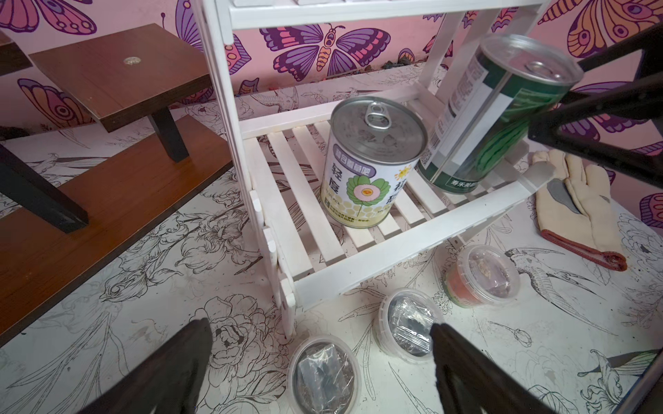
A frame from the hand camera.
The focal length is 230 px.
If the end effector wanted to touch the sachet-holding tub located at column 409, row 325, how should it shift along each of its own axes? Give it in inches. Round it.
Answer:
Shift 4in to the right, 5in down and 4in forward.
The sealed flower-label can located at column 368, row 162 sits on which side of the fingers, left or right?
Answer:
Looks like right.
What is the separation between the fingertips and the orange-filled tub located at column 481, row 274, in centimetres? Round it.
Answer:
27cm away.
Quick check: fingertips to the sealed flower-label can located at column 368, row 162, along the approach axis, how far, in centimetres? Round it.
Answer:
It's 9cm.
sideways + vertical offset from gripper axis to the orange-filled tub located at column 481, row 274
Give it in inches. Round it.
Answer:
In gripper coordinates, pointing the fingers straight at the orange-filled tub located at column 481, row 274 calls for a shift of 8in to the right and 4in down.
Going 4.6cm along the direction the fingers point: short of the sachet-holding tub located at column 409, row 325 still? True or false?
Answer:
True.
